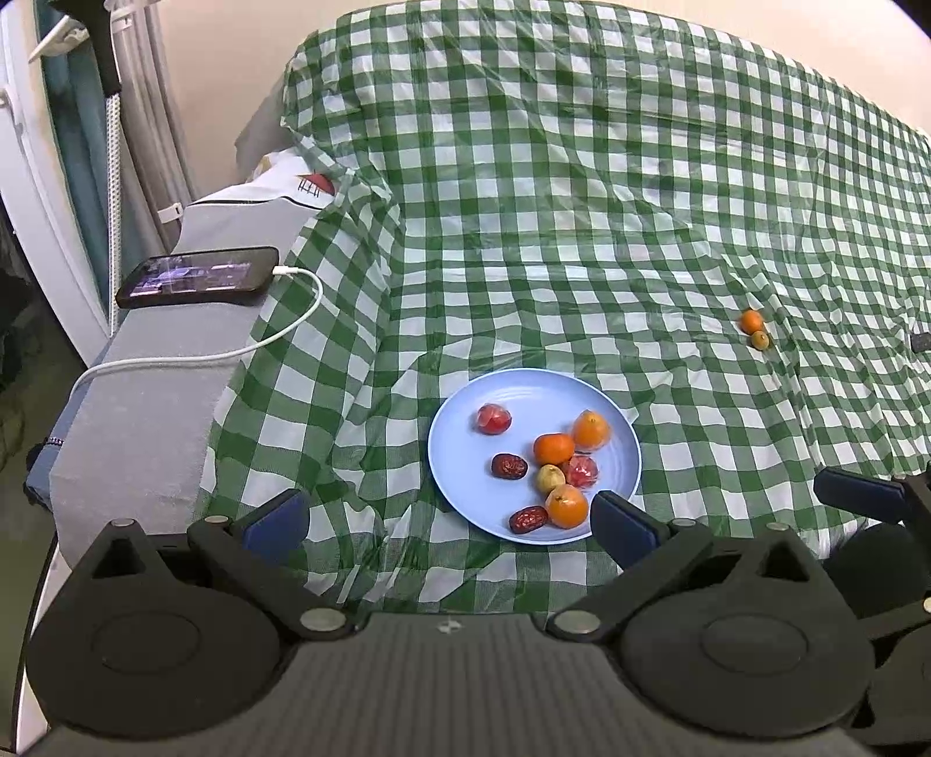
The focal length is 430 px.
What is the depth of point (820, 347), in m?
0.50
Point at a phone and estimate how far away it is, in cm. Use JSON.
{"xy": [237, 277], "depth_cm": 34.3}
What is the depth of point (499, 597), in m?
0.31
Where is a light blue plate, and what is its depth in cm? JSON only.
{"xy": [541, 400], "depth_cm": 44.9}
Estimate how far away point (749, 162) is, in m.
0.59
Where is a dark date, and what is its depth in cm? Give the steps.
Pixel: (505, 466)
Edge pixels: (491, 463), (527, 470)
Size in pixels = √((527 − 491)² + (470 − 463)²) = 37 px
True size ≈ 3.3 cm
Depth = focal length × true size / size in pixels = 430 × 3.3 / 37 = 38.4 cm
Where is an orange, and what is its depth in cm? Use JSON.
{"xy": [567, 505], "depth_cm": 33.5}
